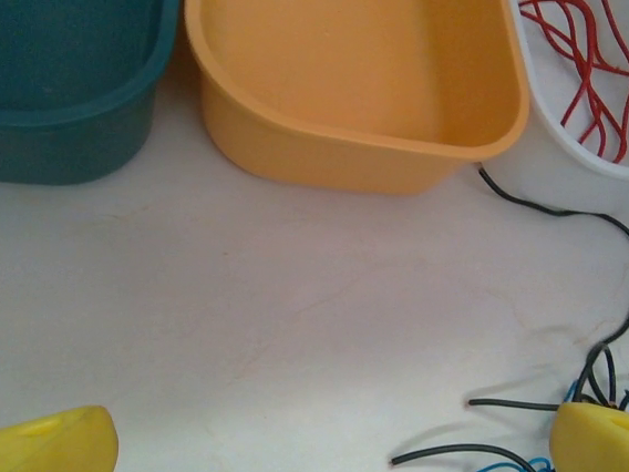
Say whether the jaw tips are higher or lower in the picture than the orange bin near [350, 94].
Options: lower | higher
lower
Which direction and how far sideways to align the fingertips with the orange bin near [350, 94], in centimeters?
1.2 centimeters to the right
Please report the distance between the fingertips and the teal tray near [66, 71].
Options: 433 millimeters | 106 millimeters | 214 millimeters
214 millimeters
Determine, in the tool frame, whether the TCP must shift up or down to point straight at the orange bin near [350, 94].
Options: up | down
up
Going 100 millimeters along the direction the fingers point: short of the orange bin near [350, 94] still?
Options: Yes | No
Yes
